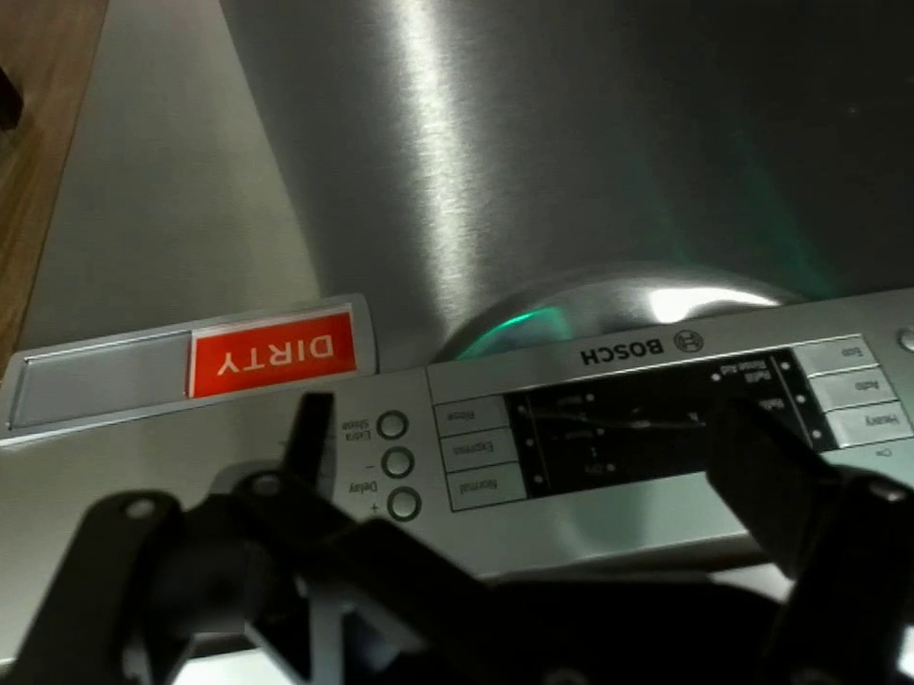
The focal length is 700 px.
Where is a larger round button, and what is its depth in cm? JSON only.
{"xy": [404, 503], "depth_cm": 27.1}
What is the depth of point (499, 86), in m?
0.449
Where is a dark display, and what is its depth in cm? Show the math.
Position in the image: (607, 431)
Opposite edges: (661, 368), (679, 473)
Span in the image = √((679 - 661)² + (473 - 368)²) = 107 px
Actual span ≈ 4.4 cm
Depth = focal length × actual span / span in the image = 700 × 4.4 / 107 = 28.8 cm
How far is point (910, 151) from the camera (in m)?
0.372
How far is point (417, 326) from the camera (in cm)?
33.4
